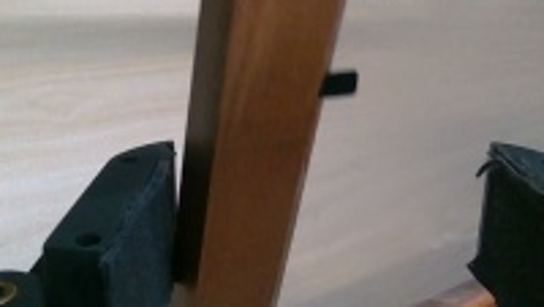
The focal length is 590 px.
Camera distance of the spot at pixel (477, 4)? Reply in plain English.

It's about 0.104 m away.

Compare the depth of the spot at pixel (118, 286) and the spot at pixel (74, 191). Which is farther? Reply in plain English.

The spot at pixel (74, 191), it's more distant.

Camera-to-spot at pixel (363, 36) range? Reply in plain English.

0.086 m or so.

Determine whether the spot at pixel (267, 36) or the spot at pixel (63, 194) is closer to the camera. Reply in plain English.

The spot at pixel (267, 36) is closest.

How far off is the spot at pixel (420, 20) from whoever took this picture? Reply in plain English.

About 0.095 m.

